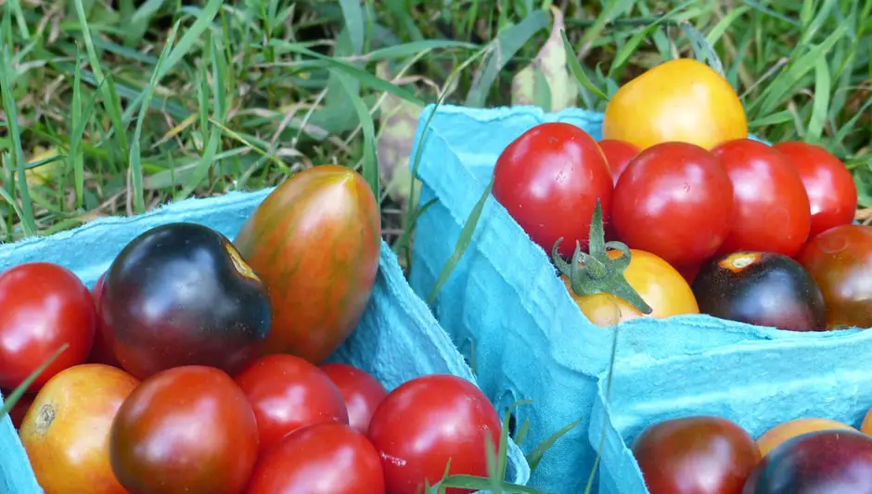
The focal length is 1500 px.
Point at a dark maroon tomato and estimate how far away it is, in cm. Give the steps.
Pixel: (184, 302)
Endpoints: (104, 289), (269, 317)
Size in the image = sqrt((269 - 104)^2 + (317 - 289)^2) = 167 px
Real size: about 3.5 cm
Distance from the camera = focal length * real size / size in the image = 1500 * 3.5 / 167 = 31.4 cm
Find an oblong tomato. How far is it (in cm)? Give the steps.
Pixel: (314, 258)
Endpoints: (305, 358), (324, 165)
Size in the image = sqrt((324 - 305)^2 + (358 - 165)^2) = 194 px
Real size: about 4.4 cm
Distance from the camera = focal length * real size / size in the image = 1500 * 4.4 / 194 = 34.0 cm
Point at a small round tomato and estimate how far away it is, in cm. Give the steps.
Pixel: (647, 288)
Endpoints: (575, 301), (688, 285)
Size in the image = sqrt((688 - 575)^2 + (301 - 285)^2) = 114 px
Real size: about 2.6 cm
Distance from the camera = focal length * real size / size in the image = 1500 * 2.6 / 114 = 34.2 cm
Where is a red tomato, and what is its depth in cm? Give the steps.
Pixel: (554, 183)
Endpoints: (540, 124), (570, 254)
Size in the image = sqrt((570 - 540)^2 + (254 - 124)^2) = 133 px
Real size: about 3.2 cm
Distance from the camera = focal length * real size / size in the image = 1500 * 3.2 / 133 = 36.1 cm
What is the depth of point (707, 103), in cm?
39.6
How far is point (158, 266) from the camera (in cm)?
31.6
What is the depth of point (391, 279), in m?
0.36
